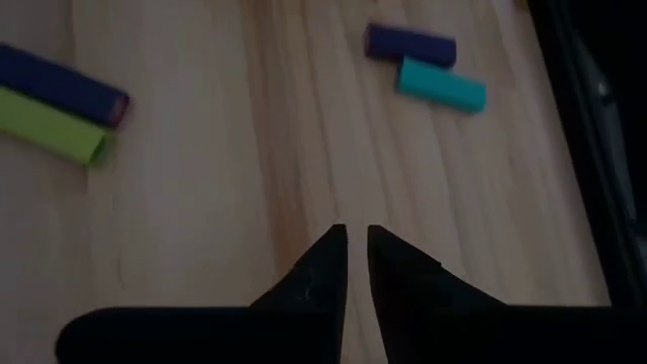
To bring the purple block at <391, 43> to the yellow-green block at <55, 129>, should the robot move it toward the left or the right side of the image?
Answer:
left
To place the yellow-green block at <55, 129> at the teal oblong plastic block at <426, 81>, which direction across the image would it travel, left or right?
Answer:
right
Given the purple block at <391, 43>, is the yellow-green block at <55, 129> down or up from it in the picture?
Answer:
down
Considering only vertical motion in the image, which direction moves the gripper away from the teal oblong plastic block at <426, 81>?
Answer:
down
